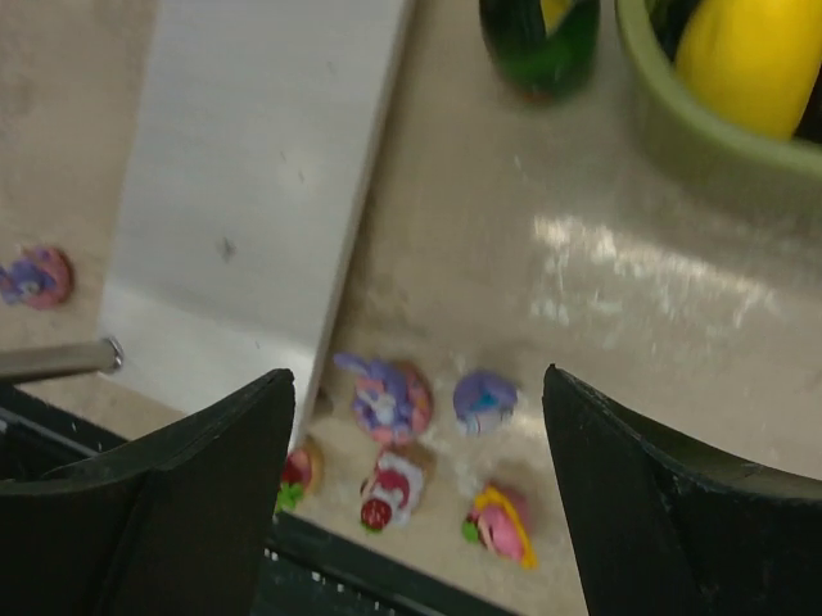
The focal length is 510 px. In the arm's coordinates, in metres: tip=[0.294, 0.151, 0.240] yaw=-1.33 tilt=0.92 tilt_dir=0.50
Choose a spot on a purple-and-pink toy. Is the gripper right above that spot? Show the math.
Purple-and-pink toy: at (392, 407)
Where the gripper would land: (518, 340)
Gap right in the picture ≈ -0.086 m
Gap up in the picture ≈ -0.048 m
Picture right, in the arm's axes = (cos(yaw), sin(yaw)) = (cos(-1.33), sin(-1.33)) = (0.238, -0.971)
Picture up, in the arm's axes = (-sin(yaw), cos(yaw)) = (0.971, 0.238)
Move = gap right × picture right + gap up × picture up = -0.086 × (0.238, -0.971) + (-0.048) × (0.971, 0.238) = (-0.067, 0.072) m
Goal = tip + move = (0.294, 0.151) + (-0.067, 0.072) = (0.227, 0.223) m
Distance to move = √((-0.067)² + 0.072²) = 0.098 m
Lined up (within 0.02 m)? 0.098 ≥ 0.02, so no
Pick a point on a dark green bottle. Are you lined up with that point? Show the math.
Dark green bottle: at (541, 41)
Where the gripper would land: (518, 340)
Gap right in the picture ≈ 0.026 m
Gap up in the picture ≈ 0.164 m
Picture right, in the arm's axes = (cos(yaw), sin(yaw)) = (cos(-1.33), sin(-1.33)) = (0.238, -0.971)
Picture up, in the arm's axes = (-sin(yaw), cos(yaw)) = (0.971, 0.238)
Move = gap right × picture right + gap up × picture up = 0.026 × (0.238, -0.971) + 0.164 × (0.971, 0.238) = (0.165, 0.014) m
Goal = tip + move = (0.294, 0.151) + (0.165, 0.014) = (0.459, 0.165) m
Distance to move = √(0.165² + 0.014²) = 0.166 m
Lined up (within 0.02 m)? 0.166 ≥ 0.02, so no
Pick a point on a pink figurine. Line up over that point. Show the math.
Pink figurine: at (497, 522)
Where the gripper would land: (518, 340)
Gap right in the picture ≈ -0.006 m
Gap up in the picture ≈ -0.117 m
Picture right, in the arm's axes = (cos(yaw), sin(yaw)) = (cos(-1.33), sin(-1.33)) = (0.238, -0.971)
Picture up, in the arm's axes = (-sin(yaw), cos(yaw)) = (0.971, 0.238)
Move = gap right × picture right + gap up × picture up = -0.006 × (0.238, -0.971) + (-0.117) × (0.971, 0.238) = (-0.115, -0.022) m
Goal = tip + move = (0.294, 0.151) + (-0.115, -0.022) = (0.179, 0.129) m
Distance to move = √((-0.115)² + (-0.022)²) = 0.117 m
Already lined up (within 0.02 m)? 0.117 ≥ 0.02, so no
